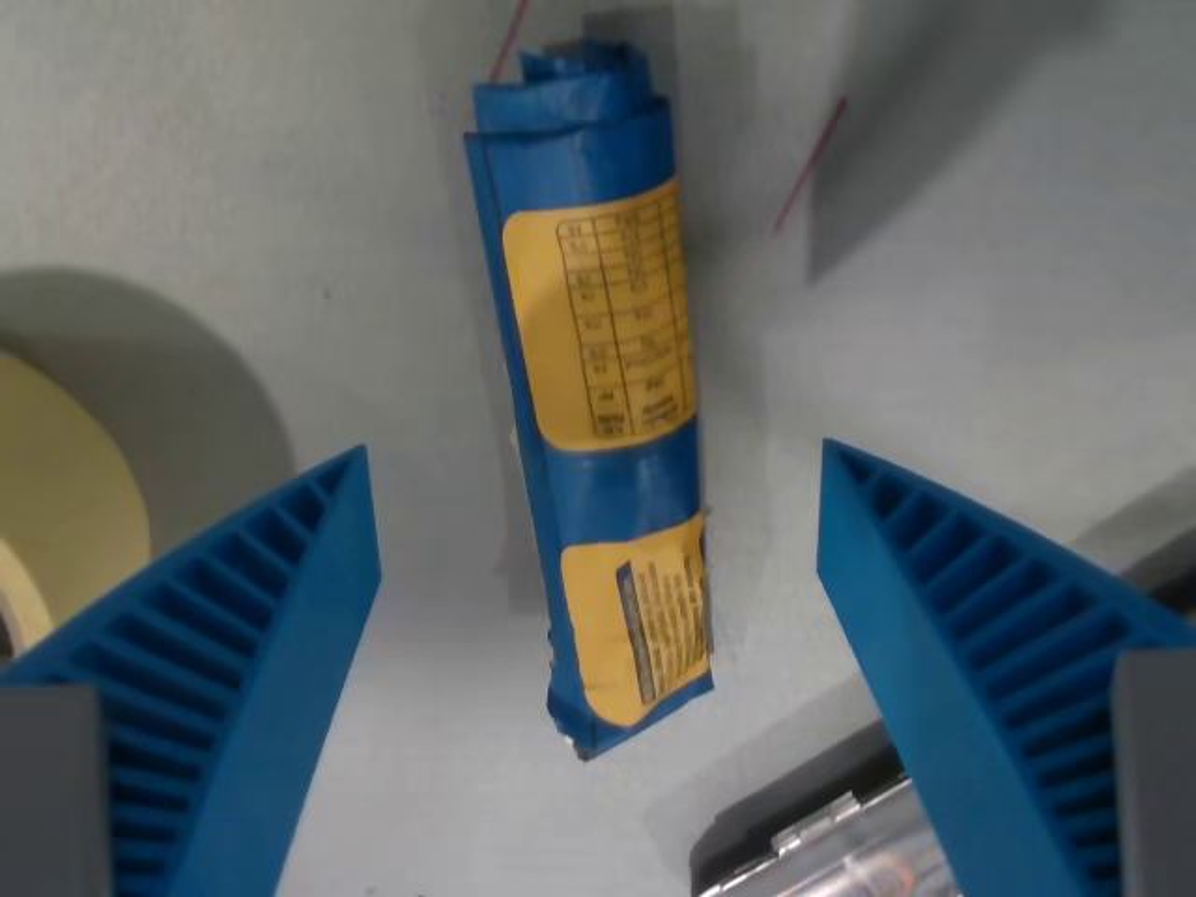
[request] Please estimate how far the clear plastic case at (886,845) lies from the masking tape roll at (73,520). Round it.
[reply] roughly 8 inches
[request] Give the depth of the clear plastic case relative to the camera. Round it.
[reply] roughly 11 inches
